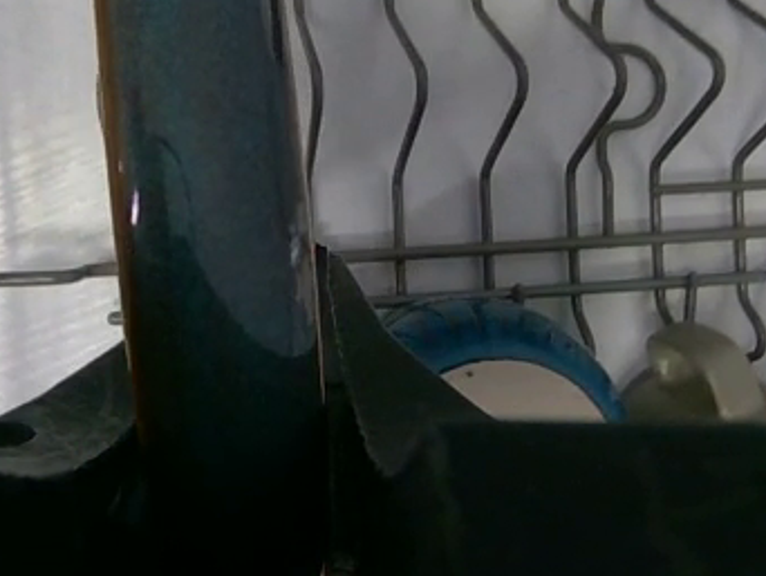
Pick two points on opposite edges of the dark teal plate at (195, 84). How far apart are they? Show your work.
True size ~ 1.8 cm
Edge pixels: (110, 187), (301, 168)
Apparent size = sqrt((301 - 110)**2 + (187 - 168)**2) = 192 px
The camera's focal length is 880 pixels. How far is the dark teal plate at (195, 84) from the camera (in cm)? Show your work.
Depth = focal length * true size / apparent size = 880 * 1.8 / 192 = 8.2 cm
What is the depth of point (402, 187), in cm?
28.5
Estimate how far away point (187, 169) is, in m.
0.081
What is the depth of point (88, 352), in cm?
27.6
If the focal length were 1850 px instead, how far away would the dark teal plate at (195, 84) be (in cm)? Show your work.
Depth = focal length * true size / apparent size = 1850 * 1.8 / 192 = 17.3 cm
